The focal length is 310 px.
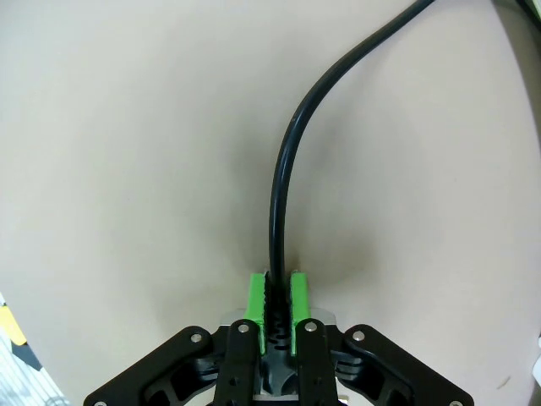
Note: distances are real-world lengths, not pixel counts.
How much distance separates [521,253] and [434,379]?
0.151 meters

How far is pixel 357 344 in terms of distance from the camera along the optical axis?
9.3 cm

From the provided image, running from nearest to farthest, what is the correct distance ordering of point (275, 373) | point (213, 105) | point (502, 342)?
point (275, 373) → point (213, 105) → point (502, 342)

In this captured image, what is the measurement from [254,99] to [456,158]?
0.373 feet

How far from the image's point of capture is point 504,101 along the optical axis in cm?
14.0

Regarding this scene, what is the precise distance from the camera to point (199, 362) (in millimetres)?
91

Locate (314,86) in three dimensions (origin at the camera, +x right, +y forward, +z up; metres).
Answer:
(0.020, 0.133, 0.057)

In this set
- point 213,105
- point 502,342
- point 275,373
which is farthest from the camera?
point 502,342

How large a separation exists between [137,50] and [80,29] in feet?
0.150

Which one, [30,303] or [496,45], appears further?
[30,303]

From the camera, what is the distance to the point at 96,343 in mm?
167

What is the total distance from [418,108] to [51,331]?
10.78 inches

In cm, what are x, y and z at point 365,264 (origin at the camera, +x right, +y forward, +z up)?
(5.1, 15.8, -2.9)

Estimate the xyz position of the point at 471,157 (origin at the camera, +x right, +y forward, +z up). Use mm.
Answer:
(114, 147, 30)

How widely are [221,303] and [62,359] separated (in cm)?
14.2

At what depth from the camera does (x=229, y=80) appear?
0.140m

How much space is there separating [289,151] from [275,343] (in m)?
0.084

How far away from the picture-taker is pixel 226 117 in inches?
5.66

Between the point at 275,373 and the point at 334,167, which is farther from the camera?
the point at 334,167

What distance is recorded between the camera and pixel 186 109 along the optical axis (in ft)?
0.468

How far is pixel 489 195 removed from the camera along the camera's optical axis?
0.496ft

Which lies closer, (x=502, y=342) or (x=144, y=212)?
(x=144, y=212)

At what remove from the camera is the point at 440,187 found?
150 mm
